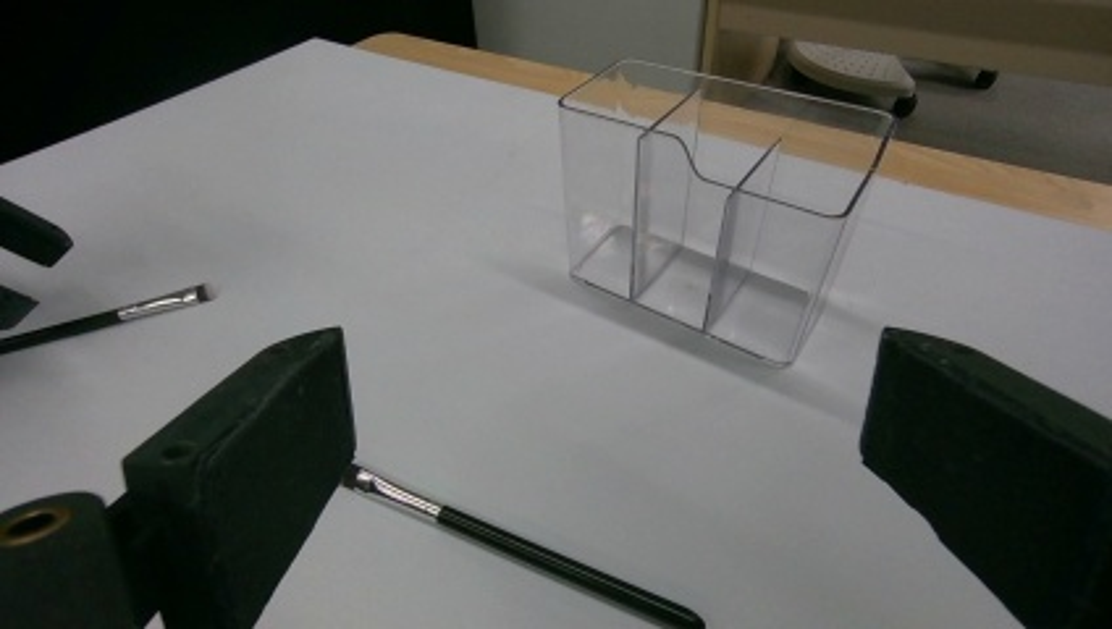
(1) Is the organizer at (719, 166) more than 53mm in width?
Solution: yes
